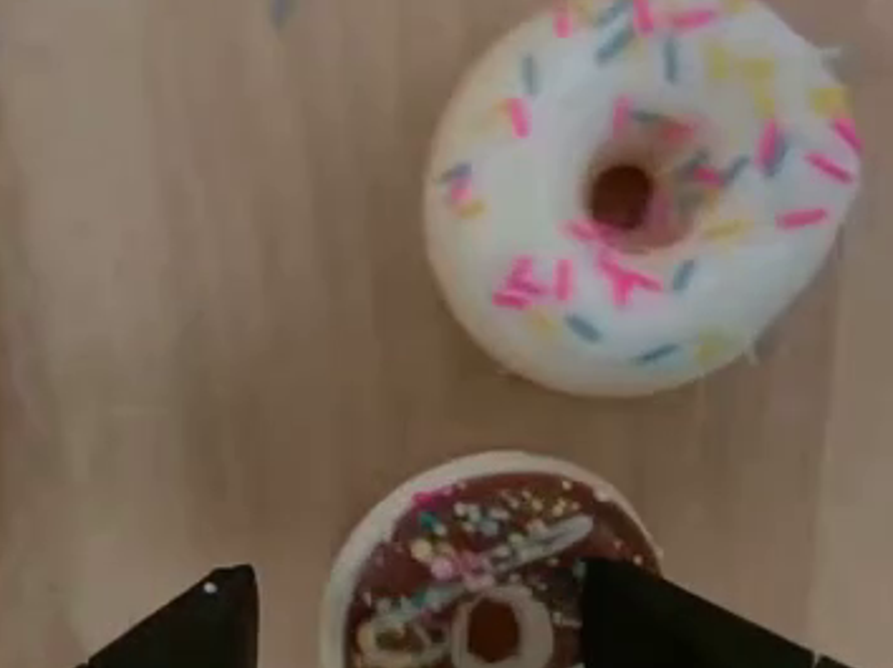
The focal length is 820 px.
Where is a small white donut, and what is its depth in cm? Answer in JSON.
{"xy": [631, 192], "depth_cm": 10.6}
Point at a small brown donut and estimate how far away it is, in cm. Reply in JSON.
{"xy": [490, 639], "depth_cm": 10.8}
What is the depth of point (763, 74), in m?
0.093
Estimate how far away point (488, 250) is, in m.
0.102
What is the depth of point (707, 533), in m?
0.122
